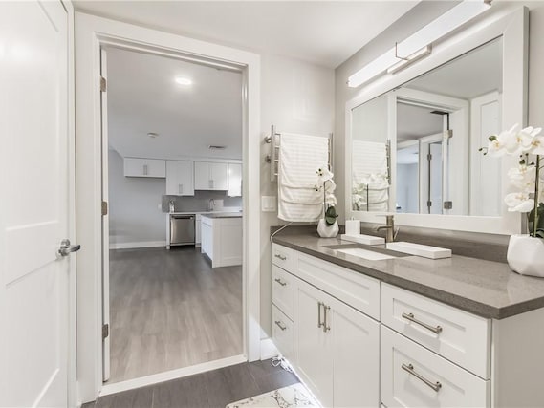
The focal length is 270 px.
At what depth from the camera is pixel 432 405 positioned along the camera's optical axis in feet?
2.65

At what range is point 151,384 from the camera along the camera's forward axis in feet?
5.74

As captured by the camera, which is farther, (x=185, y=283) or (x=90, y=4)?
(x=185, y=283)

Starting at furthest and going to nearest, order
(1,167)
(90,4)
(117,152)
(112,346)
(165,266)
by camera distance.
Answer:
(117,152) → (165,266) → (112,346) → (90,4) → (1,167)

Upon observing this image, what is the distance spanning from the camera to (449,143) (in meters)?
1.37

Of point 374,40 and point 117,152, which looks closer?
point 374,40

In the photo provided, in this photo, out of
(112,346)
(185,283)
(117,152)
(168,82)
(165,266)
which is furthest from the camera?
(117,152)

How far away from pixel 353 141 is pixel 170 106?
235 cm

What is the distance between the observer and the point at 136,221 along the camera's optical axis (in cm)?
707

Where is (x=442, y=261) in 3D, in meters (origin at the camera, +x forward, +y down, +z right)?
(1.18, 0.26, 0.77)

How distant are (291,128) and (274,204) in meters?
0.63

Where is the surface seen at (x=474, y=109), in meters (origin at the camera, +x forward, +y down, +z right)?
(1.24, -0.45, 0.97)

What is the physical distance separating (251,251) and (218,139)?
3486mm

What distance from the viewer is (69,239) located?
1.53 m

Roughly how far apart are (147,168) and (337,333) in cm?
672

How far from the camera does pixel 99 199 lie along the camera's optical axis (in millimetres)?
1707

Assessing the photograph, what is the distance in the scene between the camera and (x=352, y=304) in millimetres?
1158

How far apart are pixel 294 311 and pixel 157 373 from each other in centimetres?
105

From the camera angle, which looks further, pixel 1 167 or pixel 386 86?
pixel 386 86

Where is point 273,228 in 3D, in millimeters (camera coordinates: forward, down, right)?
(2088, 194, 19)

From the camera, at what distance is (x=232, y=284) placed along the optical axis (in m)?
3.81

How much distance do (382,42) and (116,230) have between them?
23.5ft

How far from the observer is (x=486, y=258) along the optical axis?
1162 mm
